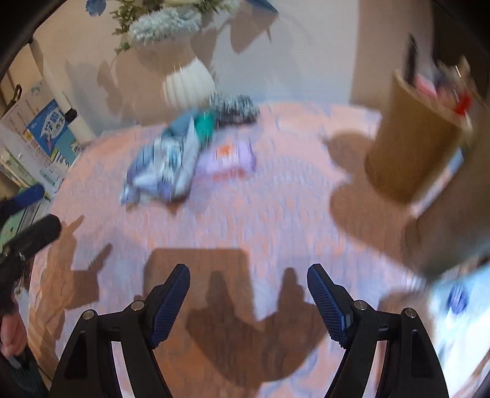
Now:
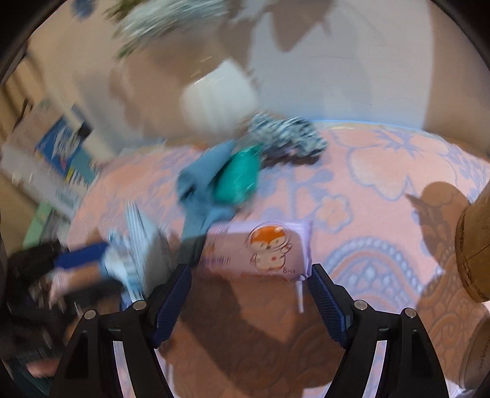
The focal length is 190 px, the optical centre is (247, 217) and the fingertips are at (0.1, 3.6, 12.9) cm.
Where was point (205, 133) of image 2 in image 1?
[177, 110]
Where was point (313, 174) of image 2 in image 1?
[251, 129]
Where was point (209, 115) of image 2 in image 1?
[181, 97]
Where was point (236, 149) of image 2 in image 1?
[199, 114]
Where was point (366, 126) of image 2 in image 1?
[296, 102]
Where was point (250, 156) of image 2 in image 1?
[209, 119]
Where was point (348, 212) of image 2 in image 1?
[272, 145]
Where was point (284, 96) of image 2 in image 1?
[237, 84]
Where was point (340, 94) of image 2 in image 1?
[278, 81]
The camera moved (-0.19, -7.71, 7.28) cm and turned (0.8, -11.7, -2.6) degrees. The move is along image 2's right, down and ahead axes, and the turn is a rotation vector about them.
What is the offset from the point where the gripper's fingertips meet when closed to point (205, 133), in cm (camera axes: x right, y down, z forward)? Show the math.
Match in image 1: (177, 110)
Lens distortion: too large to triangulate
Estimated depth ≈ 20.4 cm
Right of the camera ≈ -4.9 cm
Down from the camera ≈ -9.9 cm
From the fingertips = (right, down, depth) - fingertips = (-4.9, -9.9, 20.4) - (0.1, 3.6, 12.9) = (-5.0, -13.5, 7.5) cm
Is that point where the fingertips would close? no
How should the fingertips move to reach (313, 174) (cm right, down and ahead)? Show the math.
Match in image 1: (251, 129)
Lens distortion: too large to triangulate
Estimated depth ≈ 16.7 cm
Right of the camera ≈ 6.2 cm
Down from the camera ≈ -4.0 cm
From the fingertips = (right, down, depth) - fingertips = (6.2, -4.0, 16.7) - (0.1, 3.6, 12.9) = (6.1, -7.6, 3.8) cm
Is that point where the fingertips would close? no
